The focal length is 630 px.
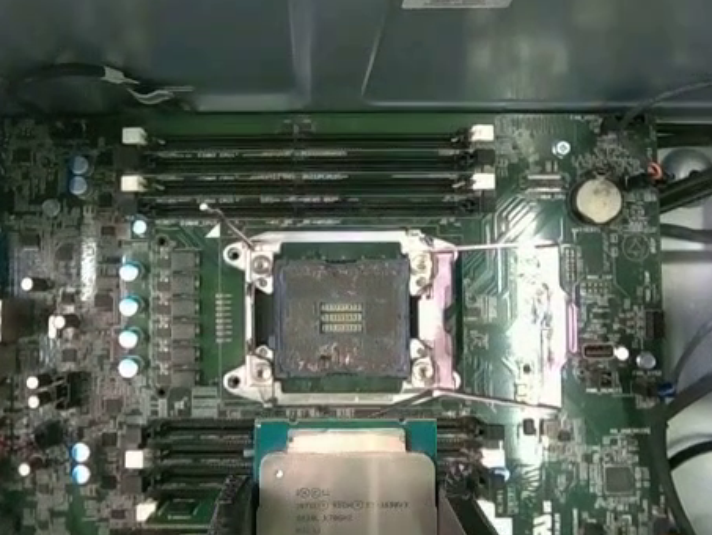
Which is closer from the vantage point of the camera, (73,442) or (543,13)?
(543,13)

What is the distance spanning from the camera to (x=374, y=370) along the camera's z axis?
0.898ft

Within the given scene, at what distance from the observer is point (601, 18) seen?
189 mm

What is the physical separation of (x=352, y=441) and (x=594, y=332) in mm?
168

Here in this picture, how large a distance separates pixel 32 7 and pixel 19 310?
13.8cm

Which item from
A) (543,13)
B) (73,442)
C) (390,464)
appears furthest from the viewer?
(73,442)

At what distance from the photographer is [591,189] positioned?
28.1cm

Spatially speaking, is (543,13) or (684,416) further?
(684,416)

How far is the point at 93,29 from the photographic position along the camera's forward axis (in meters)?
0.188

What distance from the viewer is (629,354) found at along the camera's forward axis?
28.6 centimetres

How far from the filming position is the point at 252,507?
0.477 ft

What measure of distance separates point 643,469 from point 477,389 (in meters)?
0.082

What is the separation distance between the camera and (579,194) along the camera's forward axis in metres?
0.280

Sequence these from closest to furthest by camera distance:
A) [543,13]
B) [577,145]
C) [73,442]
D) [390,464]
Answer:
[390,464], [543,13], [73,442], [577,145]

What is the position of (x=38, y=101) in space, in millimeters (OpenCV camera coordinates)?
(-128, -67, 241)

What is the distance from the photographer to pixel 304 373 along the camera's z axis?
272 mm

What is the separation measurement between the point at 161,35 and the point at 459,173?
0.458 feet

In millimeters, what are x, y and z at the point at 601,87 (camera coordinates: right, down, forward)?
(99, -73, 258)

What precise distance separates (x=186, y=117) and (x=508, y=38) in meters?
0.143

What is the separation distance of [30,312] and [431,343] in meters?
0.176

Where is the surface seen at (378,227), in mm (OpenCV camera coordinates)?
(9, -18, 278)

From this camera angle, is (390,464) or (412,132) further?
(412,132)

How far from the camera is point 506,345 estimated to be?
11.09 inches
